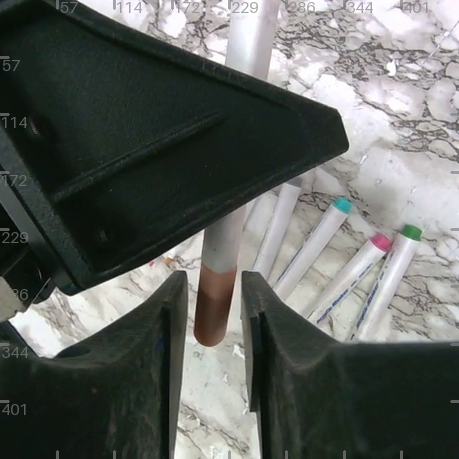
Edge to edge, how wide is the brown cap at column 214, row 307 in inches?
0.5 inches
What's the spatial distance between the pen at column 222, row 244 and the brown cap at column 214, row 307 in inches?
1.0 inches
